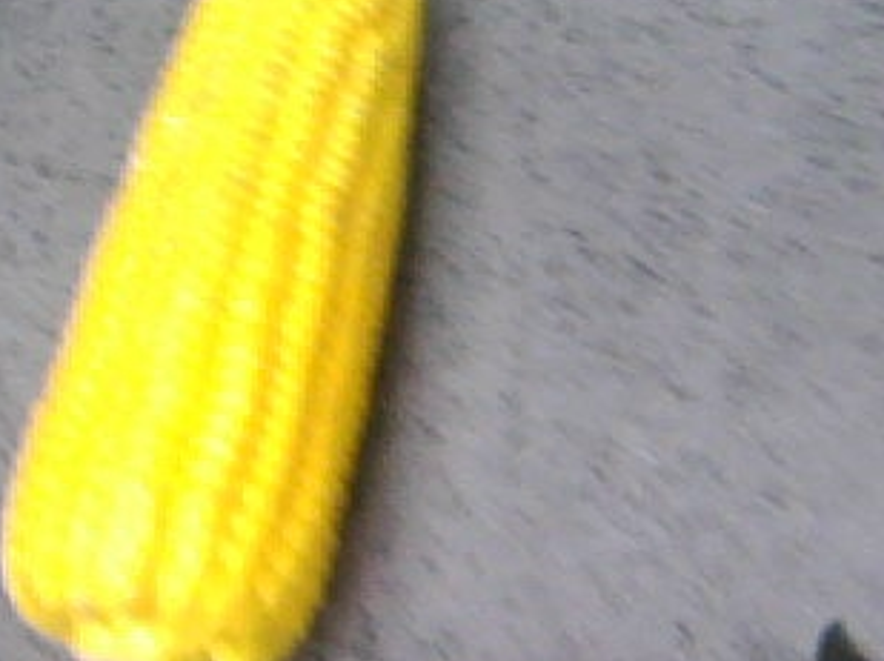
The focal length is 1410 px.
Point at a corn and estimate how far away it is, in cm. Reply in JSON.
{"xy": [190, 450], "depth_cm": 21.3}
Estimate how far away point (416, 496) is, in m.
0.256
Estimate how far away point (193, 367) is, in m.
0.218
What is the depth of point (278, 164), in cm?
23.7
